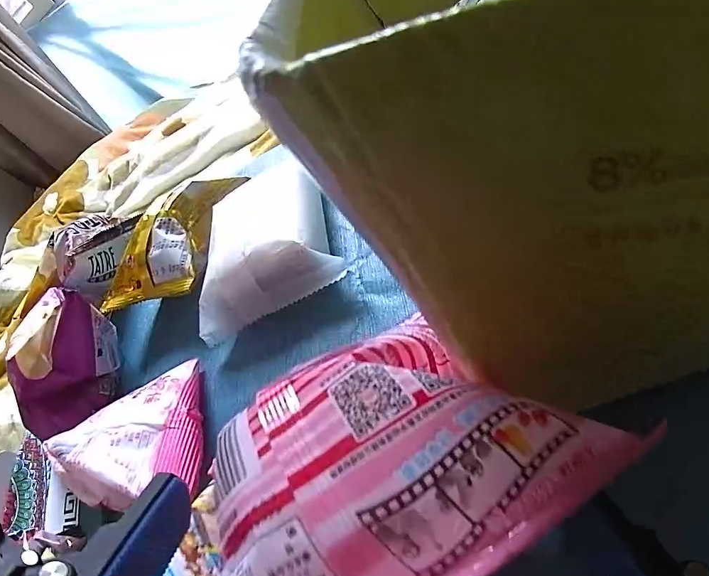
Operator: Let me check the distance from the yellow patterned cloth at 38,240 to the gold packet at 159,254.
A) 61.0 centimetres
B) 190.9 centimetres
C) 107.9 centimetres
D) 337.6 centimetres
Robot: C
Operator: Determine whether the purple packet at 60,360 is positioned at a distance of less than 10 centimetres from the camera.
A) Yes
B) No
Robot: B
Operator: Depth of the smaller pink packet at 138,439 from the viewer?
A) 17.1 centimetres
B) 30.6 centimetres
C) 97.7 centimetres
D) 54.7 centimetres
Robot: A
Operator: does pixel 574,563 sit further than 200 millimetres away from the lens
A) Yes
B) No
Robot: B
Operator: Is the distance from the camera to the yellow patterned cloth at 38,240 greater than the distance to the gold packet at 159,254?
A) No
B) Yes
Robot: B
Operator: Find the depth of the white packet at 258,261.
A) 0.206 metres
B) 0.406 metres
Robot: A
